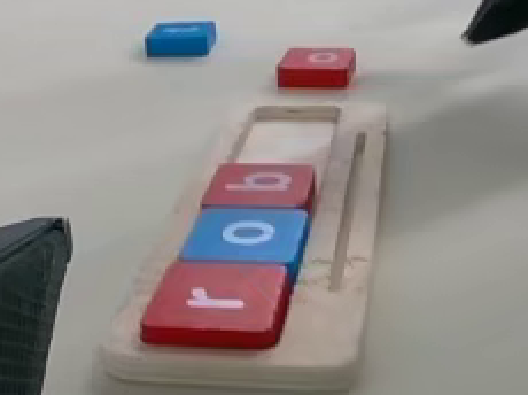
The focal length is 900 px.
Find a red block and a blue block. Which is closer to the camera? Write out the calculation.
Red block: pixel (207, 304), depth: about 20.3 cm
Blue block: pixel (171, 40), depth: about 40.8 cm
Comparison: 20.3 < 40.8
Answer: red block
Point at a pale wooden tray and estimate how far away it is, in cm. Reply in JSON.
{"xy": [320, 354], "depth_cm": 19.4}
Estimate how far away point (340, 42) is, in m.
0.409
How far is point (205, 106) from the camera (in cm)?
35.5
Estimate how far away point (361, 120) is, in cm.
32.0
